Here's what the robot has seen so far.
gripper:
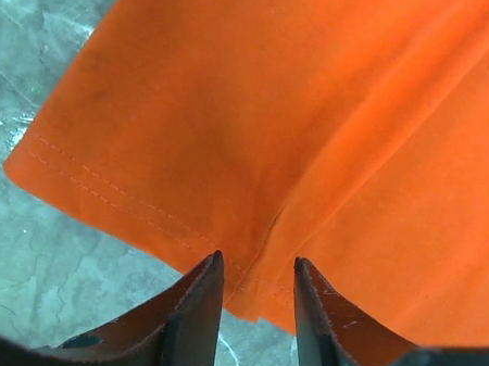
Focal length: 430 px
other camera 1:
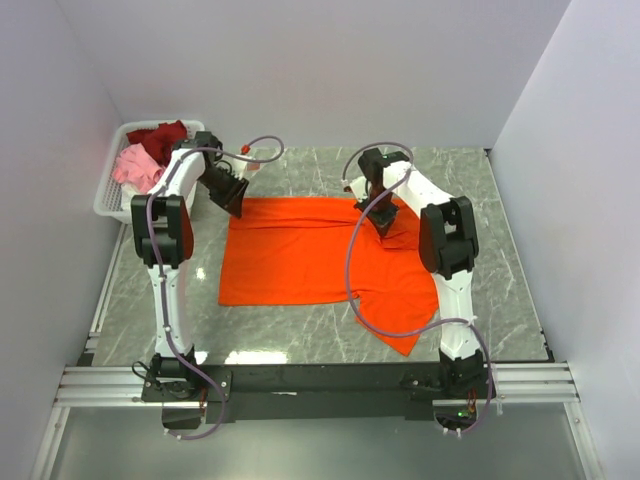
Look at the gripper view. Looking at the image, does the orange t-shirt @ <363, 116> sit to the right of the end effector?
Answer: yes
